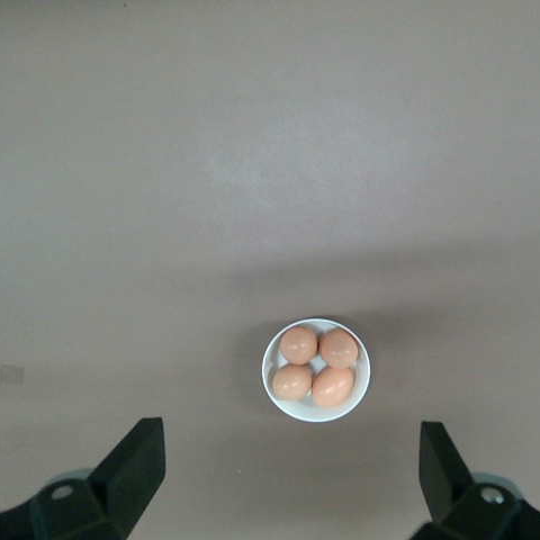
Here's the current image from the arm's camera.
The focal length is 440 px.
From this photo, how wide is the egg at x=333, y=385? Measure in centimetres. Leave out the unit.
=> 4.4
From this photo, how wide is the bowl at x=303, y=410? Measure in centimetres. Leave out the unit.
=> 12.2
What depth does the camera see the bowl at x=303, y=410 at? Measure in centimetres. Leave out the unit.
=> 49.9
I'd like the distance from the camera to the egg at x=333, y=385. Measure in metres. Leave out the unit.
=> 0.481
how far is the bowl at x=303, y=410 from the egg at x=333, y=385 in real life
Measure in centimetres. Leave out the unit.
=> 5.1
